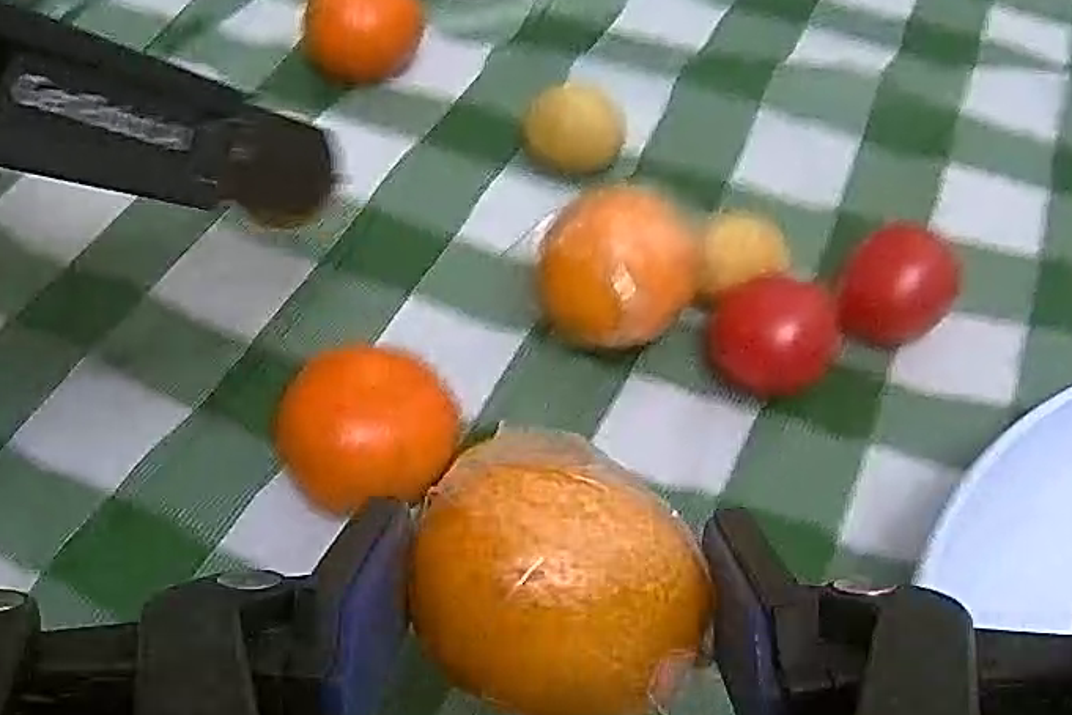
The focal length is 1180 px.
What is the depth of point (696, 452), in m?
0.294
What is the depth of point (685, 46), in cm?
42.3
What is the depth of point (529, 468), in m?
0.136
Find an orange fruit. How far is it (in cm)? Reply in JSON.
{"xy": [556, 580], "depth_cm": 12.3}
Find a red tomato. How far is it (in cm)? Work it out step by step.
Position in the image: (898, 282)
Endpoints: (861, 340), (931, 233)
Apparent span = √((931 - 861)² + (340 - 233)²) = 128 px
Real span ≈ 3.6 cm
Depth = focal length · real span / apparent span = 1180 · 3.6 / 128 = 33.2 cm
